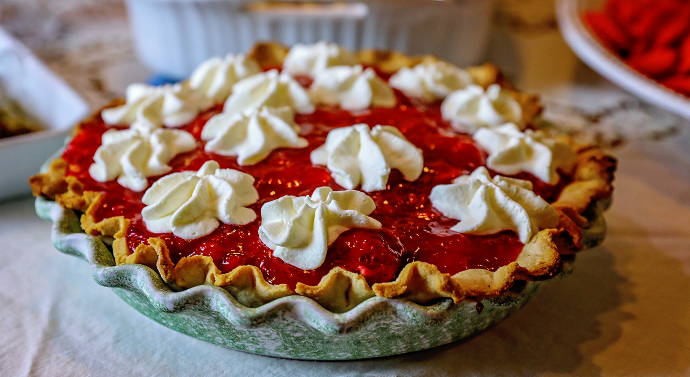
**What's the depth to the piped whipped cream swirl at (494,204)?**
The piped whipped cream swirl at (494,204) lies at roughly 40.8cm from the camera.

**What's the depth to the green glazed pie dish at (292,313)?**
The green glazed pie dish at (292,313) lies at roughly 35.9cm from the camera.

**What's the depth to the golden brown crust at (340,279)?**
The golden brown crust at (340,279) lies at roughly 37.1cm from the camera.

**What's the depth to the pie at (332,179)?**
The pie at (332,179) lies at roughly 42.2cm from the camera.

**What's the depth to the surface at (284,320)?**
The surface at (284,320) lies at roughly 36.2cm from the camera.

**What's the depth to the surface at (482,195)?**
The surface at (482,195) lies at roughly 40.5cm from the camera.

